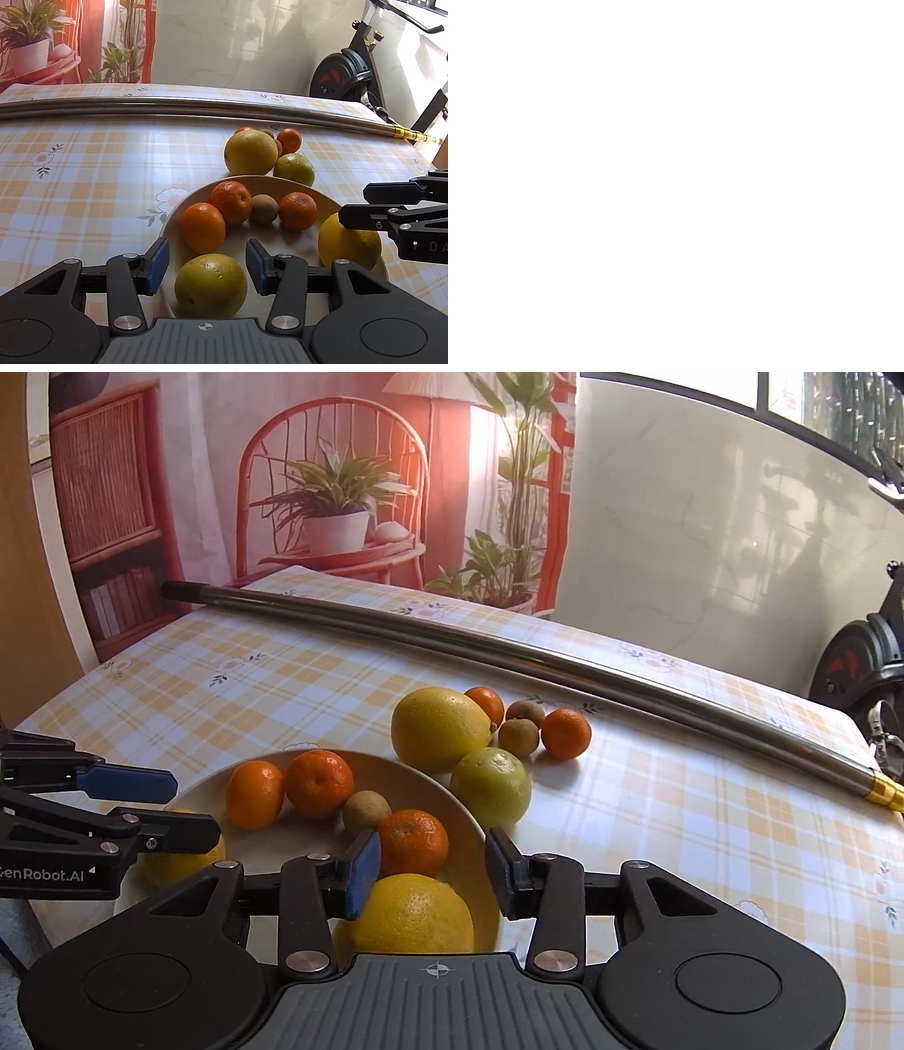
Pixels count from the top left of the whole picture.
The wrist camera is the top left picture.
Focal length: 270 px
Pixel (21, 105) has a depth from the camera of 0.314 metres.
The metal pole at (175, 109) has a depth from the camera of 0.384 metres.
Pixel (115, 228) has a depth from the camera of 0.220 metres.
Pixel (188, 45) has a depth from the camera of 1.300 metres.
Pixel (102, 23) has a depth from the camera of 0.751 metres.
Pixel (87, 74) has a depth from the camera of 0.798 metres.
